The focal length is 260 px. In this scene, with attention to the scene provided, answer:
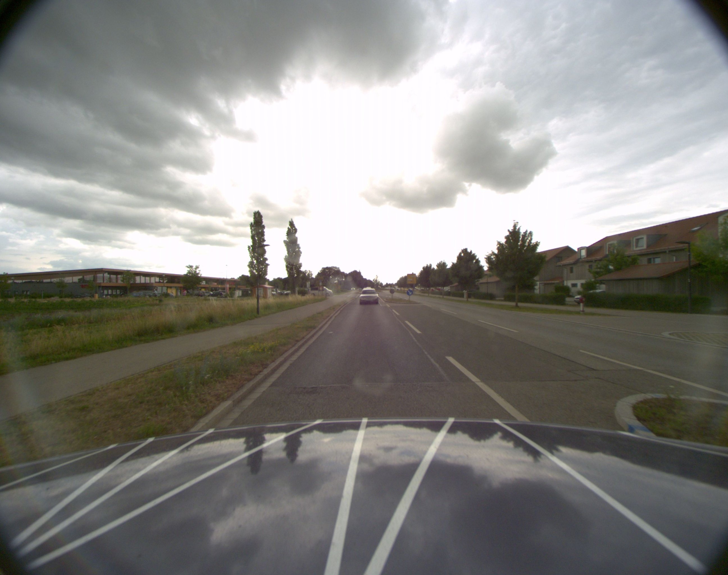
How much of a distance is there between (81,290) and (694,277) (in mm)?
112244

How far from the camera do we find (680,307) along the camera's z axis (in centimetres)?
1537

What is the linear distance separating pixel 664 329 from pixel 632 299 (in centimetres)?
977

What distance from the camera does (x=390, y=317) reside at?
13969mm

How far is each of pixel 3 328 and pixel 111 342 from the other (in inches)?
440

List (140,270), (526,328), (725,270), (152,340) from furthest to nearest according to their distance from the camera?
(140,270) > (725,270) > (526,328) > (152,340)

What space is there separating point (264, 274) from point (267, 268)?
1.63 m

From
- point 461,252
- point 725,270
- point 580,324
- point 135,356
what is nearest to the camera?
point 135,356

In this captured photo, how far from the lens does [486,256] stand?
22.9m

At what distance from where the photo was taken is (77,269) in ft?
225

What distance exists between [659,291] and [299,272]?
47740 millimetres

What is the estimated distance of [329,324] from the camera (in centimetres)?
1204

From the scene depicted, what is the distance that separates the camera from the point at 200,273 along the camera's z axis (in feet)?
173

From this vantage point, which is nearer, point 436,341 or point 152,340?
point 436,341

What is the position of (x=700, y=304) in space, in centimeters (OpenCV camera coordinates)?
(1881, 79, 1435)

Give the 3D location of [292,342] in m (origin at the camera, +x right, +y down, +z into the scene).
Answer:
(-2.09, 1.50, 7.29)

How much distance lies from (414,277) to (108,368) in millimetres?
68566

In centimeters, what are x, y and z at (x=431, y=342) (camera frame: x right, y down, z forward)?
(196, 155, 761)

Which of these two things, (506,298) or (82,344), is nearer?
(82,344)

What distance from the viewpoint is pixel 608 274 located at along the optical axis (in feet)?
75.9

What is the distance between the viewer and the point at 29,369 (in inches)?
210

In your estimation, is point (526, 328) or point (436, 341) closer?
point (436, 341)

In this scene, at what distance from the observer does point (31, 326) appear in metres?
13.4
